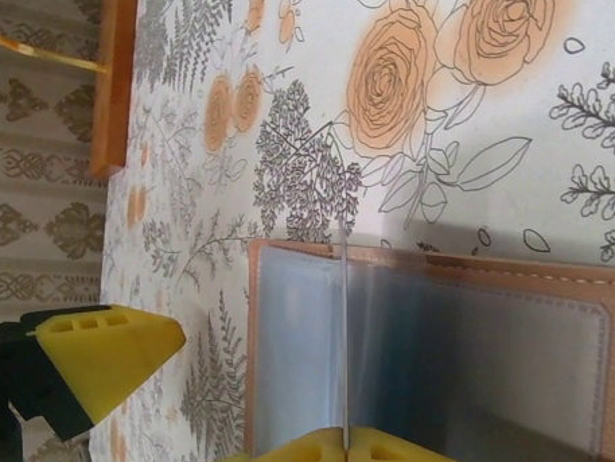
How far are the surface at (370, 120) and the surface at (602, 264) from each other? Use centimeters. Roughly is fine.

Approximately 8 centimetres.

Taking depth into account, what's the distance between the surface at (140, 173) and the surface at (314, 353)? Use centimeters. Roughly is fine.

Approximately 33 centimetres.

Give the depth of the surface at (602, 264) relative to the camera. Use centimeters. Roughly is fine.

Approximately 9 centimetres.

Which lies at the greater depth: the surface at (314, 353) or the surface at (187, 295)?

The surface at (187, 295).

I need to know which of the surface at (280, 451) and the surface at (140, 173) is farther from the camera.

The surface at (140, 173).

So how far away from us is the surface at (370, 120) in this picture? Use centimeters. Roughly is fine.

Approximately 15 centimetres.

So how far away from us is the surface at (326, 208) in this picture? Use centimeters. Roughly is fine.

Approximately 17 centimetres.

